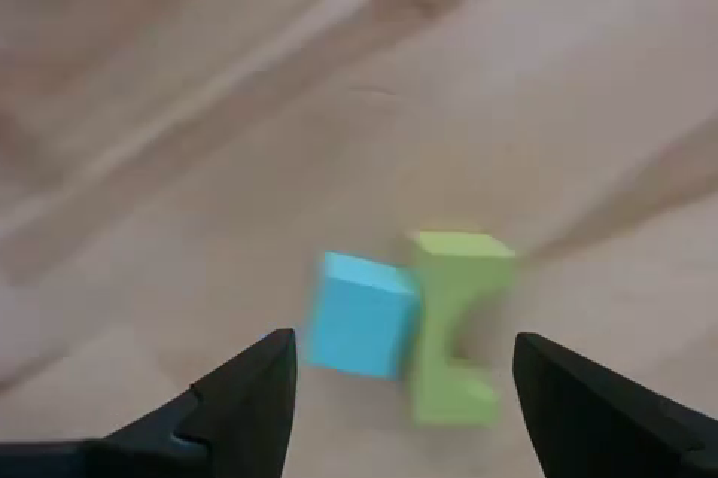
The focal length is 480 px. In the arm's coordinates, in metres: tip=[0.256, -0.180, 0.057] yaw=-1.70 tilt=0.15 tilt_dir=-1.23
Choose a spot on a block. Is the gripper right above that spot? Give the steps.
Block: pixel (367, 295)
Where the gripper would land: (389, 294)
Error right in the image ≈ -0.007 m
Error up in the image ≈ 0.000 m
Image right, in the arm's axes = (cos(yaw), sin(yaw)) = (cos(-1.70), sin(-1.70)) = (-0.129, -0.992)
Image up, in the arm's axes = (-sin(yaw), cos(yaw)) = (0.992, -0.129)
Move = error right * image right + error up * image up = -0.007 * (-0.129, -0.992) + 0.000 * (0.992, -0.129) = (0.001, 0.007) m
New position = tip + move = (0.256, -0.180) + (0.001, 0.007) = (0.257, -0.173) m
Distance to move = sqrt(0.001^2 + 0.007^2) = 0.007 m
Lined up (within 0.02 m)? 0.007 < 0.02, so yes
